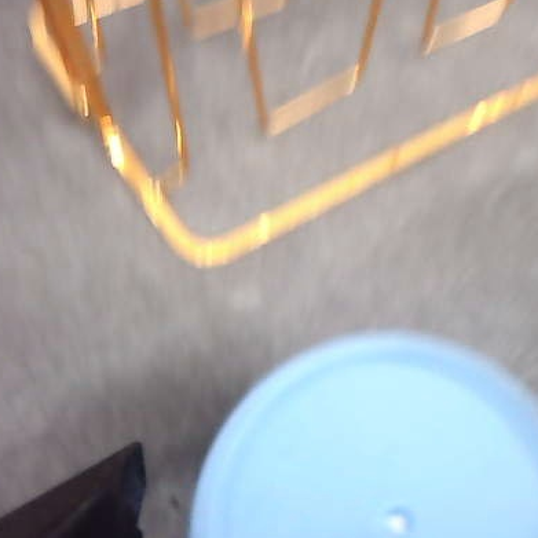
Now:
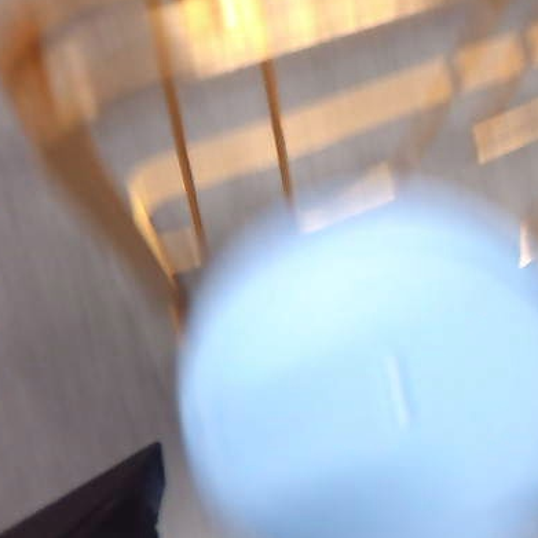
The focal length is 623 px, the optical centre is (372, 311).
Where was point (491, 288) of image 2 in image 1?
moved
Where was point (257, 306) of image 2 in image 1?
moved
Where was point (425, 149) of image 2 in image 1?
out of view
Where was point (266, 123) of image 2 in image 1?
out of view
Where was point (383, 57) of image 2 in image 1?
out of view
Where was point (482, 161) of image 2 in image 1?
out of view
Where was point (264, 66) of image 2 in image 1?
out of view
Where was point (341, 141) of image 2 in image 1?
out of view
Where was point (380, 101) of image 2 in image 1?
out of view
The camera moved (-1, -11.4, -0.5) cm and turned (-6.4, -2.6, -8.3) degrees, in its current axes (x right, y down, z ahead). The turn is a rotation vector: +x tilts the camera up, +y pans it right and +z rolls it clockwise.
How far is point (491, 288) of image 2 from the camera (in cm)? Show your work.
Match in image 1: it moved, so can't triangulate
Depth ≈ 8.5 cm
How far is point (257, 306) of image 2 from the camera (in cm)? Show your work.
Match in image 1: it moved, so can't triangulate
Depth ≈ 8.2 cm
